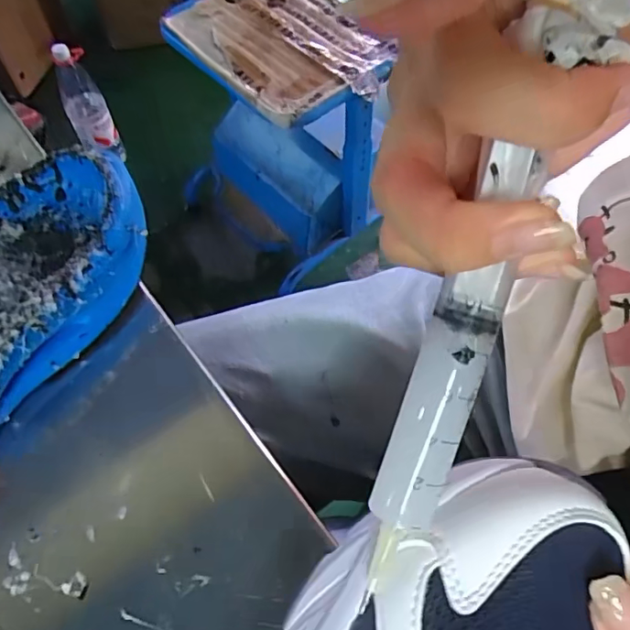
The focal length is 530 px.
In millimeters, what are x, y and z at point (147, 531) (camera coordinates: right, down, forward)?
(-73, 94, 231)

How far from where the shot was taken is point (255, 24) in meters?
0.879

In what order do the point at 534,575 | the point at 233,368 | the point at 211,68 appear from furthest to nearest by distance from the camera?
the point at 211,68
the point at 233,368
the point at 534,575

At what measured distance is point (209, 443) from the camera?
0.817 ft

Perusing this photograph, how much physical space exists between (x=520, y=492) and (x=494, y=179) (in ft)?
0.285

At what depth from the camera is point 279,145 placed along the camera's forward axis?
1060 mm

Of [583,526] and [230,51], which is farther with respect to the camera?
[230,51]

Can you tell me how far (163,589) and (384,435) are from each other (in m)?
0.179

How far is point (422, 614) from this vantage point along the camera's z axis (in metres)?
0.136

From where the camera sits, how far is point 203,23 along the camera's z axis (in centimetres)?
89.8

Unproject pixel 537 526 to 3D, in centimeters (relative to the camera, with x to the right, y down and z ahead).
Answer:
(6.0, 5.7, 14.3)

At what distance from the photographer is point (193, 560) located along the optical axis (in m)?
0.225

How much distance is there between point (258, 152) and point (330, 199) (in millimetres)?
224

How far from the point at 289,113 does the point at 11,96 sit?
3.572 feet

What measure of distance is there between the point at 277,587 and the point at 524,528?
0.388 feet

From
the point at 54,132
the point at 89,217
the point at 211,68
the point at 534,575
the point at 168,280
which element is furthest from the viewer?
the point at 54,132

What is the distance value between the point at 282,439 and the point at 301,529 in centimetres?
12.1

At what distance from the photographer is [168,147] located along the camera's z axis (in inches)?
64.86

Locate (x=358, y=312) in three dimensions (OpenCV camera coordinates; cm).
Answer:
(3.0, -0.2, 36.5)

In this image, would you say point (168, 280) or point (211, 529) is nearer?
point (211, 529)

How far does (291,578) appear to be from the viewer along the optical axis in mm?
222

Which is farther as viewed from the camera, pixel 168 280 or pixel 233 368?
pixel 168 280

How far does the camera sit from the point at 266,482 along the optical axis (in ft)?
0.797
